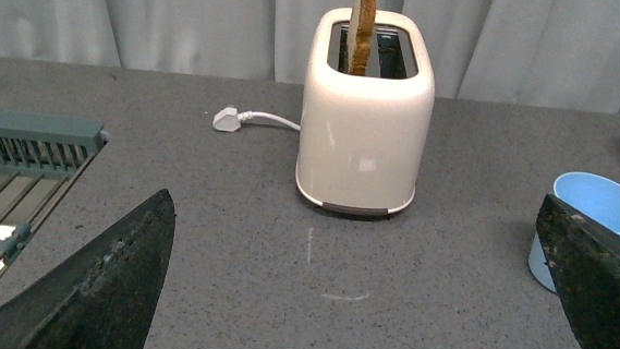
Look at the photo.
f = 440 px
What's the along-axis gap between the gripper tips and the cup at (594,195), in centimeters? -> Approx. 25.2 cm
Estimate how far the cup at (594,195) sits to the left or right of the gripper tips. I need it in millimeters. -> Right 266 mm
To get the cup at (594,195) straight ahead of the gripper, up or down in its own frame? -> Down
